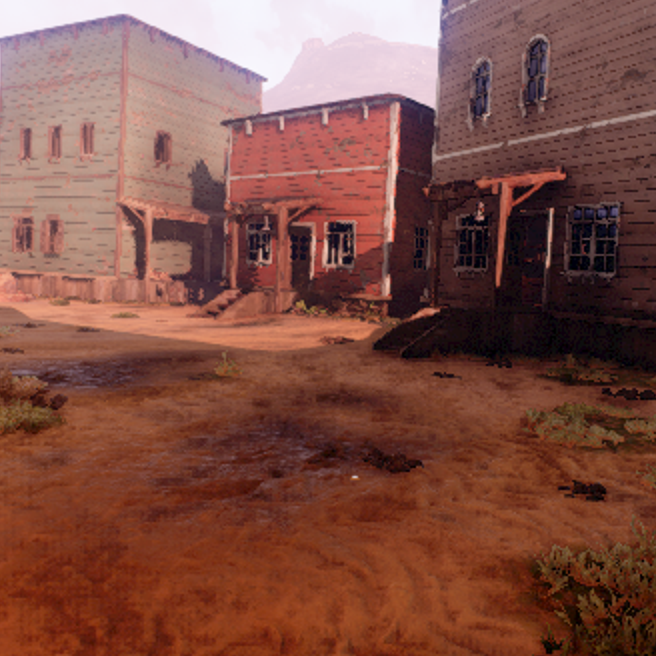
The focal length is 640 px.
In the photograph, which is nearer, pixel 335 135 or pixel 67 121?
pixel 335 135

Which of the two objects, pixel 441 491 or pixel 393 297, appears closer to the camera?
pixel 441 491

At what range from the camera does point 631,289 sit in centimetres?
1198

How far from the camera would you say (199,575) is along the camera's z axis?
149 inches

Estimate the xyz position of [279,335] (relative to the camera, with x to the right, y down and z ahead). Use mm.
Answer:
(-1116, 137, 15992)

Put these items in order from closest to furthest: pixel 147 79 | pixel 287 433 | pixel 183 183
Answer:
1. pixel 287 433
2. pixel 147 79
3. pixel 183 183

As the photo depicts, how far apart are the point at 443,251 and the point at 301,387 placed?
959cm

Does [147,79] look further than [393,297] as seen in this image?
Yes

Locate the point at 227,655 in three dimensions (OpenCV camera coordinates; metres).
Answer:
(-0.43, 1.45, 3.01)

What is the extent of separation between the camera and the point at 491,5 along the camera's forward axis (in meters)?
15.7

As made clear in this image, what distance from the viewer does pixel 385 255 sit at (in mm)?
19660

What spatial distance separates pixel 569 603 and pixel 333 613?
128cm

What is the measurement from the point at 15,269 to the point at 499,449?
28.5 meters

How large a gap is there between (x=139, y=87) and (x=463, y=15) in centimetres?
1476

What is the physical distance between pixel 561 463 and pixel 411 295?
48.8 feet

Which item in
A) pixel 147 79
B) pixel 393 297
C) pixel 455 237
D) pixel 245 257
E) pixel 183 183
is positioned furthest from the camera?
pixel 183 183

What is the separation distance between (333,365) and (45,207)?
21.9m

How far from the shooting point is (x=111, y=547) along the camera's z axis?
4.14 metres

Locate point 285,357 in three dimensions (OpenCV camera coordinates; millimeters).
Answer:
(-744, 519, 12285)

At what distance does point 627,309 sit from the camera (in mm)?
12048

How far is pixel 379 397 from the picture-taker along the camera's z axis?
8736mm

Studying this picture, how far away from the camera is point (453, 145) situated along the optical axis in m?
17.2

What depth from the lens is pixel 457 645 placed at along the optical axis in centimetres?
308
